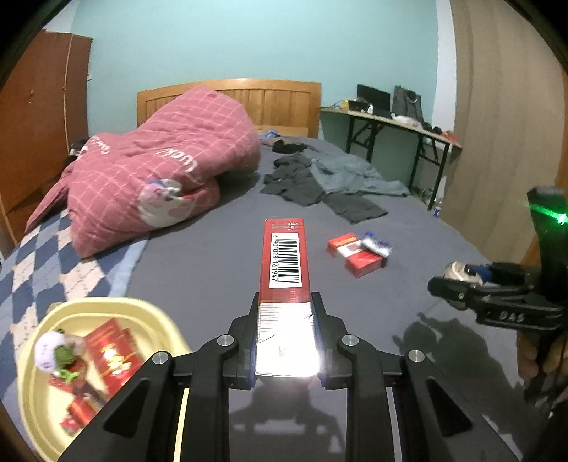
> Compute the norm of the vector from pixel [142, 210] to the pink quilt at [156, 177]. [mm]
66
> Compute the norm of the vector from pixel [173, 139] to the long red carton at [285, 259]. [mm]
525
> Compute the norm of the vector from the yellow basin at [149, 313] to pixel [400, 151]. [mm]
2236
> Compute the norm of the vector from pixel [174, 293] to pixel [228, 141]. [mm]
359
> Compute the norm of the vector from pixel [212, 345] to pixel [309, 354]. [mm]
38
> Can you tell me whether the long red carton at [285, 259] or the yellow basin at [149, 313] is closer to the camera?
long red carton
